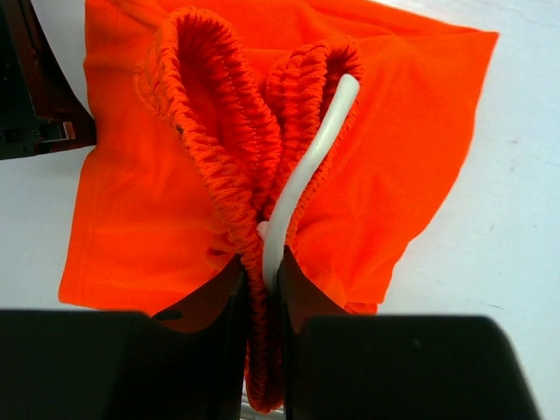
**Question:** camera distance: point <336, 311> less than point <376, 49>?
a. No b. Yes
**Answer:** b

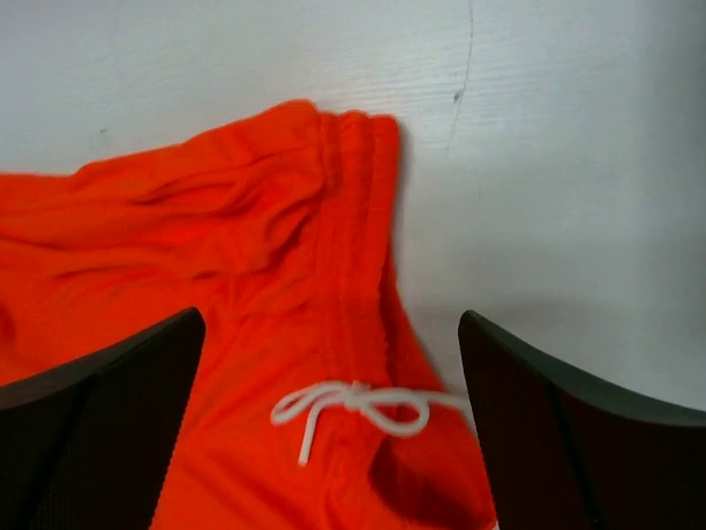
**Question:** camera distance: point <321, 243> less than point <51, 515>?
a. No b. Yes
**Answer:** a

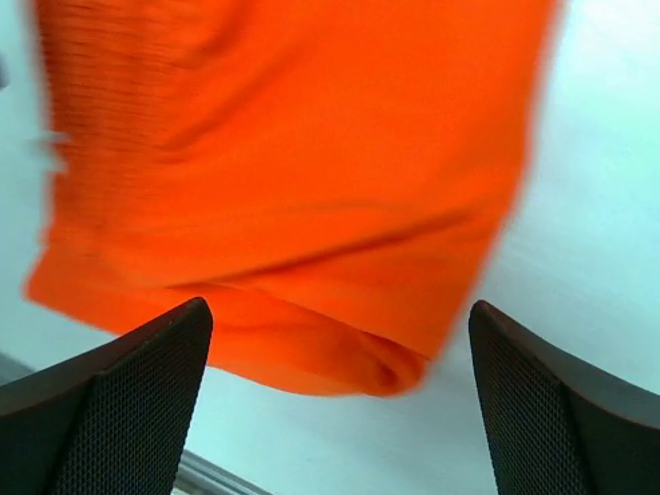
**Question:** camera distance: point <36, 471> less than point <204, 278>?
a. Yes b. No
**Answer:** a

